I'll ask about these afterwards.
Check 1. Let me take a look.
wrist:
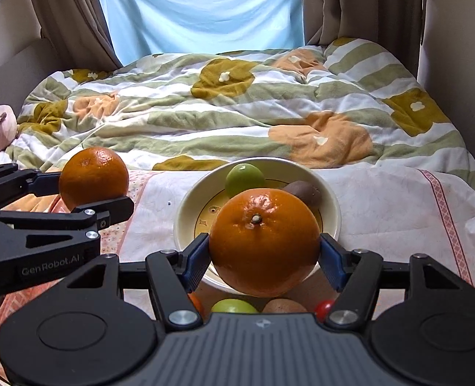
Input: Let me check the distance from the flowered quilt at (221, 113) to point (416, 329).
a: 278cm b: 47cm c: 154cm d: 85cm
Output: d
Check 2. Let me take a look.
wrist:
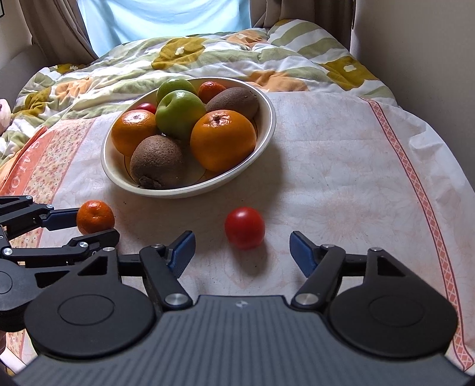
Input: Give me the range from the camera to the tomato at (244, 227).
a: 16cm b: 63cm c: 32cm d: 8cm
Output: a
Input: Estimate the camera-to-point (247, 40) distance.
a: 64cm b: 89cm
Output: b
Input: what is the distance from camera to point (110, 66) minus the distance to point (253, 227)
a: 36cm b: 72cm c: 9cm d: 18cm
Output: b
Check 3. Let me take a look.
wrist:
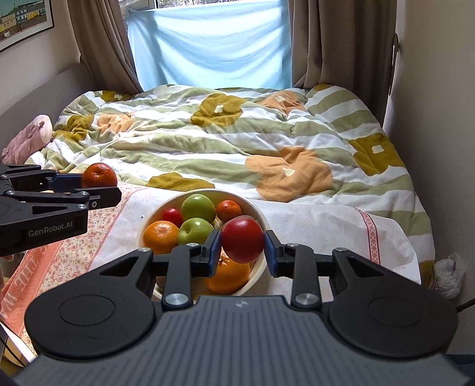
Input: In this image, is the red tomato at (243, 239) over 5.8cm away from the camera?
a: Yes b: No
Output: a
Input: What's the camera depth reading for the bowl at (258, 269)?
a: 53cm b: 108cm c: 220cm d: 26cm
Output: d
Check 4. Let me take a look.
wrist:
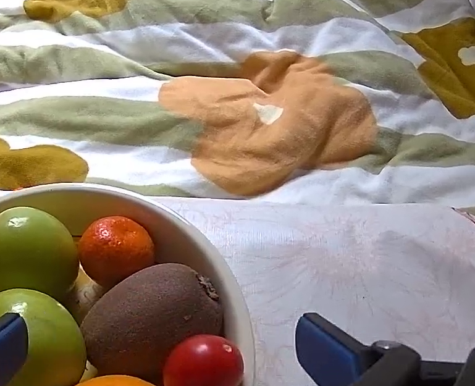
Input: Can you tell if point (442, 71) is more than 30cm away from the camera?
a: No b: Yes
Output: b
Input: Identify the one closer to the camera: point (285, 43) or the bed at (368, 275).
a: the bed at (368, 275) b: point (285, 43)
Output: a
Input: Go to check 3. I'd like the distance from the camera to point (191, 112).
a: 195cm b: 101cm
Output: b
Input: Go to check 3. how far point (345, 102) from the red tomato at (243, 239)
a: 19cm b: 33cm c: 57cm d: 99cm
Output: d
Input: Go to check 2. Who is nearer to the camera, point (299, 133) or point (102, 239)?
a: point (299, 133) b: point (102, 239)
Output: b
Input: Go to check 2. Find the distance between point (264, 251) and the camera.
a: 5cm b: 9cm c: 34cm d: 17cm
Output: d
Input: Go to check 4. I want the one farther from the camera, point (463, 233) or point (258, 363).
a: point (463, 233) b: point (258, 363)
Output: a
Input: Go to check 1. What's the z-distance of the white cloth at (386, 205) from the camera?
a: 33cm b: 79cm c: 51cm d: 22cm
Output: a
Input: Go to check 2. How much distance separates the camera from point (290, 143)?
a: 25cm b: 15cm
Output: a
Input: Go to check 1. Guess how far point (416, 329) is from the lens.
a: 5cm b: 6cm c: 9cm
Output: a
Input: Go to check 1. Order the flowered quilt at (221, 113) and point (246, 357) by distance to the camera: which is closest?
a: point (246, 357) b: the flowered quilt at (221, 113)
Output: a
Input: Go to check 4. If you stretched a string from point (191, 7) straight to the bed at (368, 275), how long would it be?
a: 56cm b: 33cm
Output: a
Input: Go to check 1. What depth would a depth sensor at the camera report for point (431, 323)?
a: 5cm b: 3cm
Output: a
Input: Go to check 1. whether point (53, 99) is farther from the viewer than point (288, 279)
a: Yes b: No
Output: a
